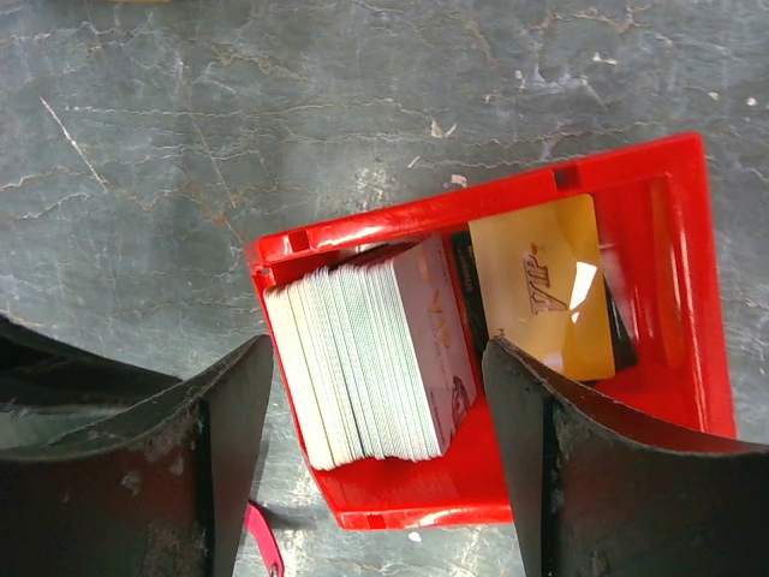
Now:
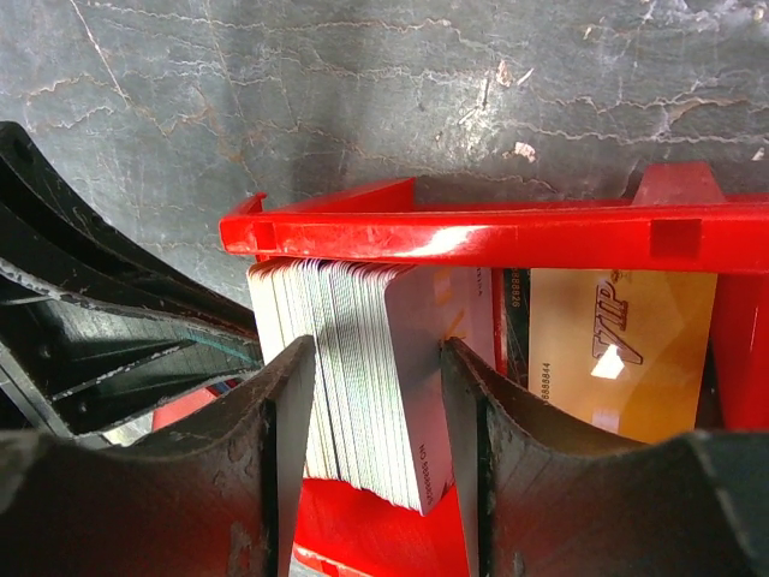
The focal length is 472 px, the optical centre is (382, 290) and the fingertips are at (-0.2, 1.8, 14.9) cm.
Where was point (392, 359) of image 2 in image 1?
[404, 322]
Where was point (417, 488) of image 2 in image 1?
[435, 434]
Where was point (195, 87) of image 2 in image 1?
[177, 166]
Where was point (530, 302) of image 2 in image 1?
[480, 285]
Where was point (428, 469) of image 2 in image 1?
[438, 412]
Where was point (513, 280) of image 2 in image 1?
[464, 271]
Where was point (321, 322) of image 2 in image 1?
[335, 318]
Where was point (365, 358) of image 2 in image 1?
[377, 336]
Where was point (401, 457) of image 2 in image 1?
[416, 413]
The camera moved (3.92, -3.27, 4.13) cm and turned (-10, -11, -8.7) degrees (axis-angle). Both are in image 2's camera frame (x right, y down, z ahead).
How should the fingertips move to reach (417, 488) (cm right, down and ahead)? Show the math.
Match in image 1: (435, 434)
Lens distortion: small
With the camera's turn undone = (435, 434) rotated by (10, 11, 8.7) degrees = (509, 364)
Parallax in y = 364 - 488 = -124 px
Pixels from centre = 364 - 290 = 74 px
Depth = (focal length * move down - pixels from centre * move ahead) / parallax = (472 * (-3.27) - 74 * 4.13) / (-124) = (-1543.44 - 305.62) / (-124) = -1849.06 / (-124) = 14.9 cm
Right of the camera = (x - centre x) * depth / focal length = (417 - 382) * 14.9 / 472 = 1.1 cm
Down from the camera = (y - centre y) * depth / focal length = (488 - 290) * 14.9 / 472 = 6.3 cm
From the fingertips = (right, down, depth) - fingertips = (1.1, 6.3, 14.9) - (-0.2, 1.8, 14.9) = (1.3, 4.5, 0.0) cm
Between the fingers? no
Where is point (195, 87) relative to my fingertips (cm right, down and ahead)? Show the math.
Match in image 1: (177, 166)
Lens distortion: small
With the camera's turn undone = (177, 166) rotated by (10, 11, 8.7) degrees = (295, 60)
Parallax in x = 295 - 195 = 100 px
Pixels from centre = 295 - 382 = -87 px
Depth = (focal length * move right - pixels from centre * move ahead) / parallax = (472 * 3.92 - (-87) * 4.13) / 100 = (1850.24 - (-359.31)) / 100 = 2209.55 / 100 = 22.1 cm
Right of the camera ≈ -8.9 cm
Down from the camera ≈ -9.6 cm
From the fingertips = (right, down, depth) - fingertips = (-8.9, -9.6, 22.1) - (-0.2, 1.8, 14.9) = (-8.7, -11.4, 7.2) cm
Between the fingers? no
